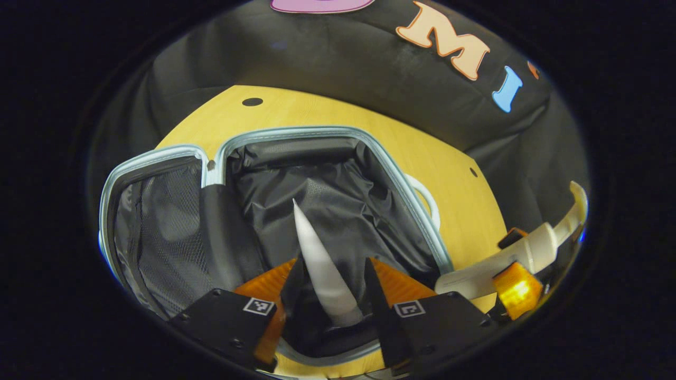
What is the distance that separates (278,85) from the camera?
390 millimetres

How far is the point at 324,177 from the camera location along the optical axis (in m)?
0.262

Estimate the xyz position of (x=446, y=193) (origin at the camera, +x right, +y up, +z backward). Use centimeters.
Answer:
(28.1, 0.2, -37.7)

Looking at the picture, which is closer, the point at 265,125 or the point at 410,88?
the point at 265,125

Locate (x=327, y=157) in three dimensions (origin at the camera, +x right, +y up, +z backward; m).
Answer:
(-0.018, 0.068, -0.263)

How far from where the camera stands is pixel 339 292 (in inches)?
4.56

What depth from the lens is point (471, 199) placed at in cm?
42.5

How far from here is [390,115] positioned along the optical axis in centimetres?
49.4

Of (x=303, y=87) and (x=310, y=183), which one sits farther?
(x=303, y=87)

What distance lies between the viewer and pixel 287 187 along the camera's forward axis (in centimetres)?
22.9

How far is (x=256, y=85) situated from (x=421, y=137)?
590 mm

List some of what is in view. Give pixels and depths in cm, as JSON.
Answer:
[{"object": "open suitcase", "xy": [401, 192], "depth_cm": 22.8}, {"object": "tube", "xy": [322, 269], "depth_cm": 13.2}]

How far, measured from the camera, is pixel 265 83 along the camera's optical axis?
375 millimetres

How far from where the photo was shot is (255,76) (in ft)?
1.118

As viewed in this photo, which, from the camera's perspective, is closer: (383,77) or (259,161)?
(259,161)

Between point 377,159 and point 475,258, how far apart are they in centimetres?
38.0

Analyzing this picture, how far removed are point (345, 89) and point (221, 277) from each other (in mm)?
543
